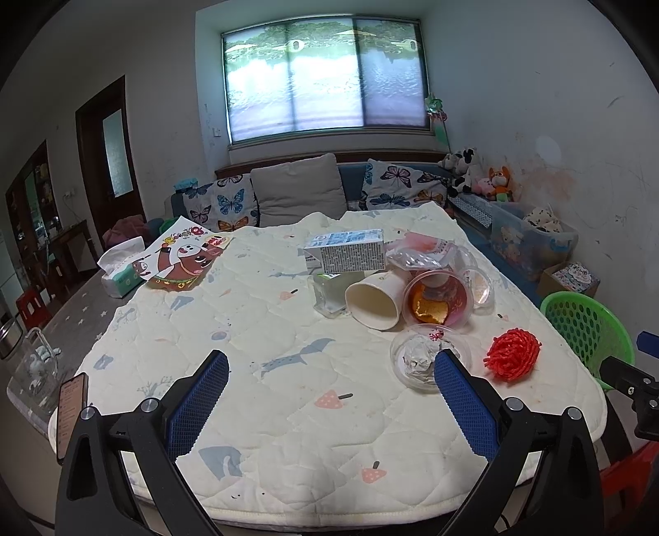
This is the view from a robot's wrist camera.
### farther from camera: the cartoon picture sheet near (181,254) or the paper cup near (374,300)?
cartoon picture sheet

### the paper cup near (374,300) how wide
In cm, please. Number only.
7.1

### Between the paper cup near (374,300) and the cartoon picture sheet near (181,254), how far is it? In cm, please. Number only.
47.2

